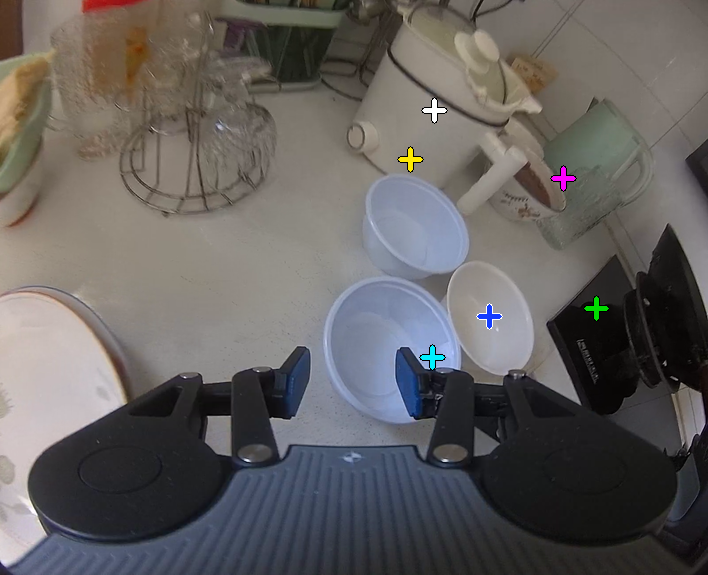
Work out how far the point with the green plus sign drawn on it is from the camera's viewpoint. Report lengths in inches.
18.1 in.
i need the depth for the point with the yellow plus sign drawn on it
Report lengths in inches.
14.5 in.
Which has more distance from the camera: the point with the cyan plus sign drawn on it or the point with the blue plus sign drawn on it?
The point with the blue plus sign drawn on it.
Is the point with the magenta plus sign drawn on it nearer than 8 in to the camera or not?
Nope.
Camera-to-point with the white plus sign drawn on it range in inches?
12.0 in.
